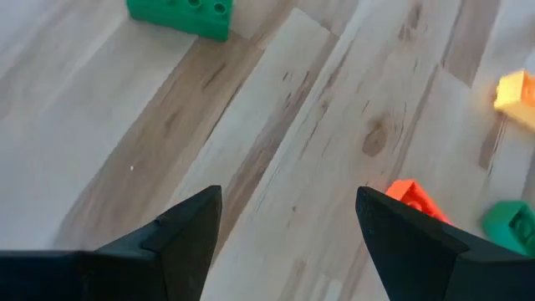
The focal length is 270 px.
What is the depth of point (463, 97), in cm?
24.3
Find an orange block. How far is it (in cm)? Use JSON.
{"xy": [405, 191], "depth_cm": 18.5}
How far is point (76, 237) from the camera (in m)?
0.15
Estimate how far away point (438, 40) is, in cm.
24.6
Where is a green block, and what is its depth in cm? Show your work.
Position in the image: (199, 17)
Endpoints: (142, 20), (229, 20)
Size in the image = 229 − 142 = 87 px
True size ≈ 5.8 cm
Depth = focal length × true size ÷ size in the image = 270 × 5.8 ÷ 87 = 18.0 cm
